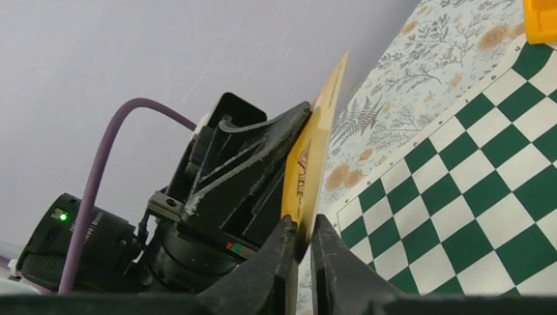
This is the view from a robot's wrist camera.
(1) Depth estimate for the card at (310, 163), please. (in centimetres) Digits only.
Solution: 15.6
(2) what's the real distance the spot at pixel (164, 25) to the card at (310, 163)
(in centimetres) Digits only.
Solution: 60.7
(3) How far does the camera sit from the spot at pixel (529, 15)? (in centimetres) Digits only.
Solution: 38.0
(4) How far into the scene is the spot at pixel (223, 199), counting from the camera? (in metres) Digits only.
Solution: 0.208
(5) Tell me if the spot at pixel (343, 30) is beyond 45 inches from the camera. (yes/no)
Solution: No
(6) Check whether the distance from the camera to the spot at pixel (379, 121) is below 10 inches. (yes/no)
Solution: No
